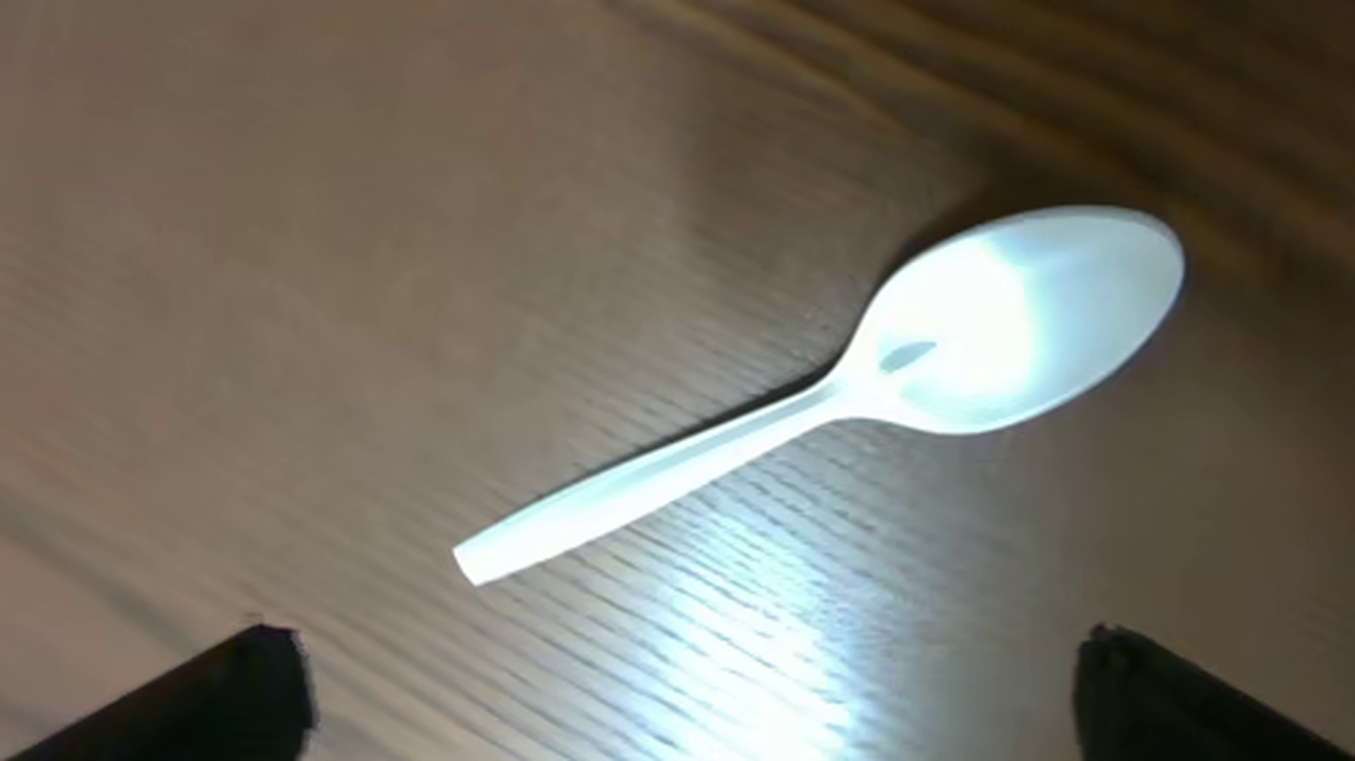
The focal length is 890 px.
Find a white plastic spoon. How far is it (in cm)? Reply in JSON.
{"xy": [1022, 307], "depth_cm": 17.1}
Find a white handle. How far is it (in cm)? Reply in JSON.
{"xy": [609, 499], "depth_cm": 20.7}
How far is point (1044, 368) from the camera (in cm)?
17.2
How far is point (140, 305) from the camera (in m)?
0.229
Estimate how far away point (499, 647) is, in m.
0.220
